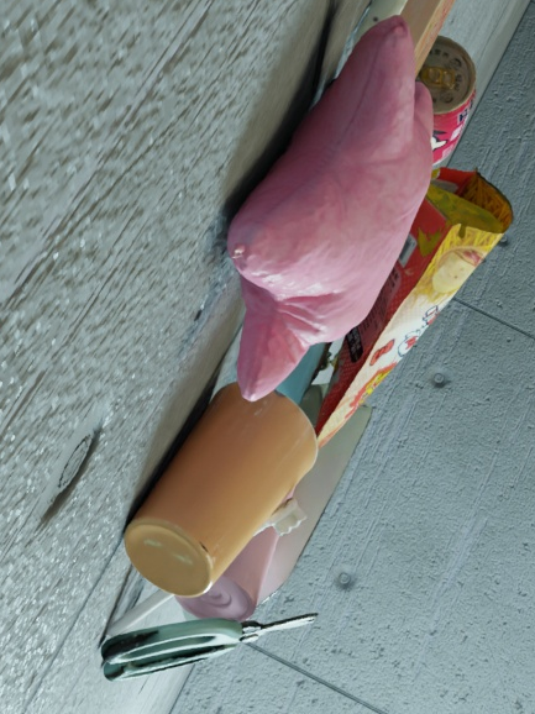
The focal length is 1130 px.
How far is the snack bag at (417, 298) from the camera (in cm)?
77.6
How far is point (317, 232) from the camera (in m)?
0.515
